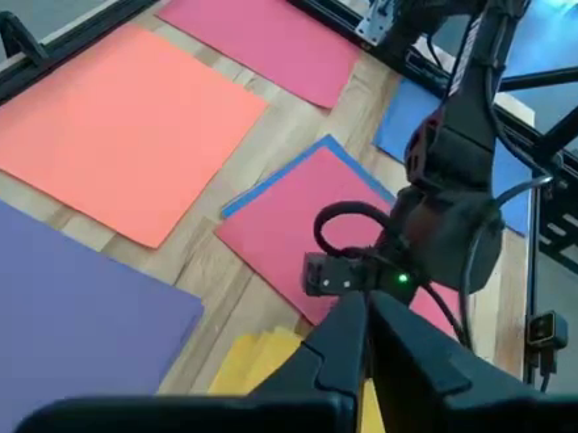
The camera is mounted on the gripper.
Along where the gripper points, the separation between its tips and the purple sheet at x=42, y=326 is 23.2 centimeters.
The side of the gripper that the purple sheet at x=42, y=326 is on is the left.
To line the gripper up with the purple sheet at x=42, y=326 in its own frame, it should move 26.9 centimeters left and 14.6 centimeters down.
